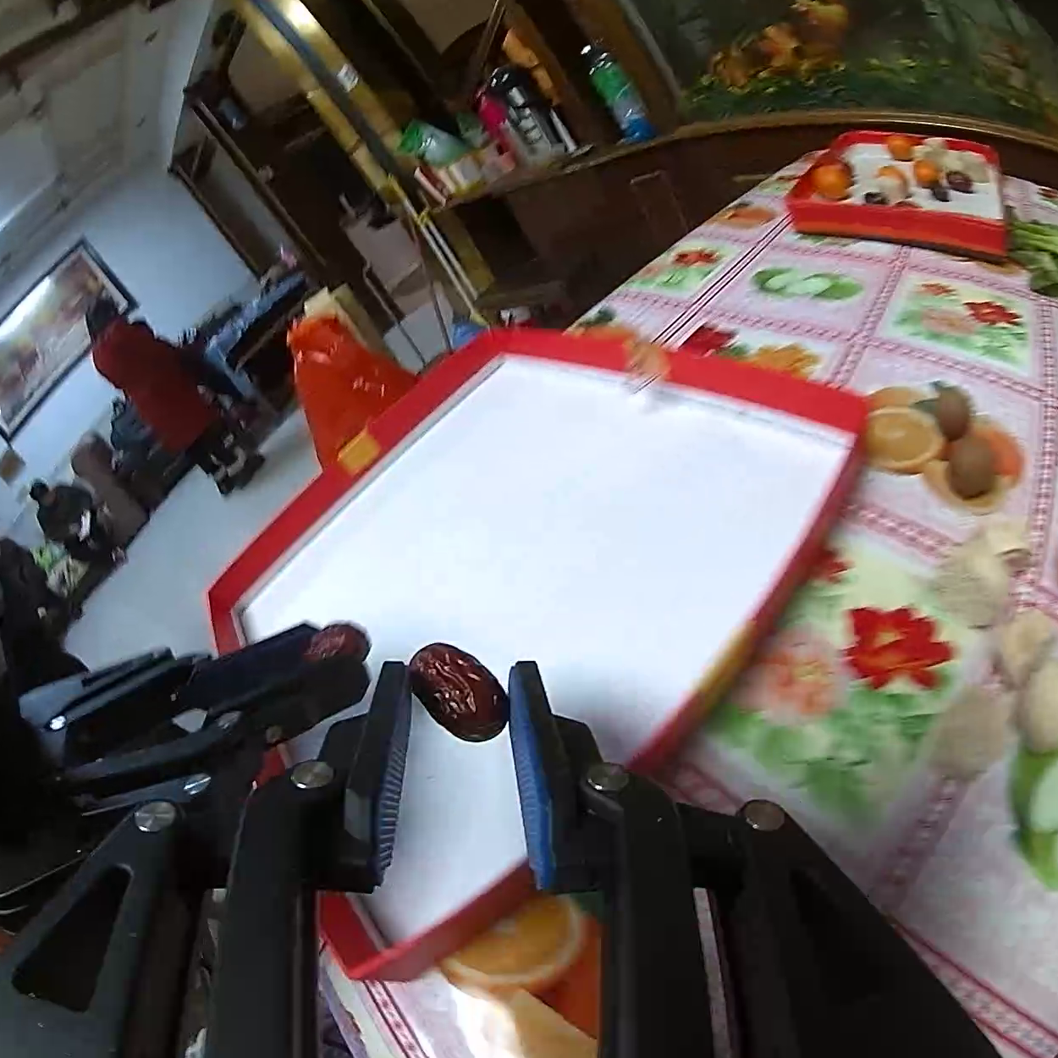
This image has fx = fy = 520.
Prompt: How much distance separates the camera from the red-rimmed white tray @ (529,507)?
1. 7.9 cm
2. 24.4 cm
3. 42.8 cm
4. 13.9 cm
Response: 2

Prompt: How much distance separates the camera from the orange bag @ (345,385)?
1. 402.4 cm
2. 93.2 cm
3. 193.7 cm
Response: 2

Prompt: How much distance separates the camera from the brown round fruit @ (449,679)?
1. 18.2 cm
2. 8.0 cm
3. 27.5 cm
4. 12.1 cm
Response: 4

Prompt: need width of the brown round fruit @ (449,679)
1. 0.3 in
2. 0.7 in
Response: 2

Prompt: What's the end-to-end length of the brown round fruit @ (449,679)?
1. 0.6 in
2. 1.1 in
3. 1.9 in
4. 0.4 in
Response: 2

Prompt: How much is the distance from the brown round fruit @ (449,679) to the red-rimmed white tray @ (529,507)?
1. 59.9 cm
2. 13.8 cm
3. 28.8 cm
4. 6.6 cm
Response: 2

